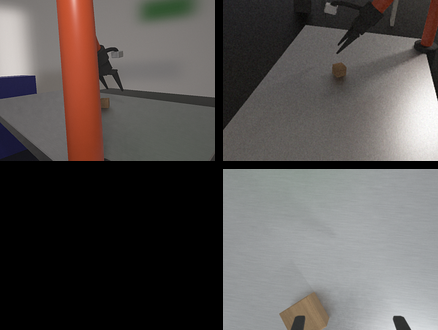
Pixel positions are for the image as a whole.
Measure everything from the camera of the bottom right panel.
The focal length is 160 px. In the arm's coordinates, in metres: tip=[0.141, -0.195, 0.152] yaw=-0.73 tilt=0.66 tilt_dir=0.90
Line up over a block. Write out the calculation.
Block: pixel (310, 312)
Spot straight below the gripper: (346, 301)
Gap right in the image: about -0.035 m
Gap up in the image: about -0.004 m
Image right, in the arm's axes = (cos(yaw), sin(yaw)) = (cos(-0.73), sin(-0.73)) = (0.745, -0.667)
Image up, in the arm's axes = (-sin(yaw), cos(yaw)) = (0.667, 0.745)
Move = gap right * image right + gap up * image up = -0.035 * (0.745, -0.667) + (-0.004) * (0.667, 0.745) = (-0.029, 0.020) m
New position = tip + move = (0.141, -0.195) + (-0.029, 0.020) = (0.112, -0.175) m
Length of the move = sqrt((-0.029)^2 + 0.020^2) = 0.035 m
Lined up before moving (within 0.02 m)? 0.035 >= 0.02, so no
